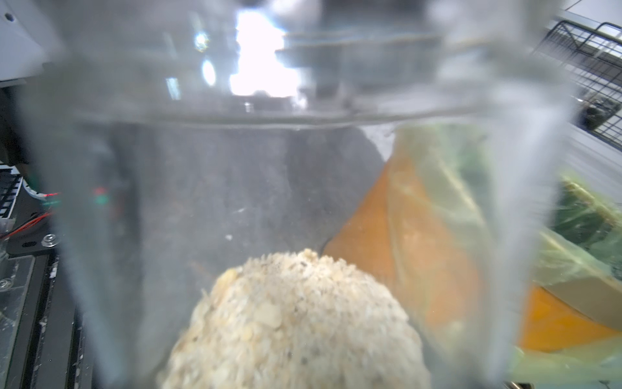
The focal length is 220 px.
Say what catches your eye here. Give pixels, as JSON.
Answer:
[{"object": "oatmeal", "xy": [295, 320]}]

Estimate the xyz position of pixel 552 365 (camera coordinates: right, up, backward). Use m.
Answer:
(0.183, -0.118, -0.160)

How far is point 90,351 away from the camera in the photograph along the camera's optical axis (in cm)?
21.7

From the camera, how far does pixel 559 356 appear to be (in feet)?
0.519

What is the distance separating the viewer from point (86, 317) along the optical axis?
0.234 metres

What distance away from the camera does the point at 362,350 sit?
0.284ft

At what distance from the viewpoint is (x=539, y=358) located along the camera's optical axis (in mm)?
160

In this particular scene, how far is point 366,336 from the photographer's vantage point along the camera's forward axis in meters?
0.093

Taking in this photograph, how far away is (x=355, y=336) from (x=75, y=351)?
0.940 feet

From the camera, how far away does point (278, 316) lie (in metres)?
0.082

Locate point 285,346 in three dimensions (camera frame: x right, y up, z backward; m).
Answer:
(-0.006, -0.047, -0.071)

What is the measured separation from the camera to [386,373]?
0.086m
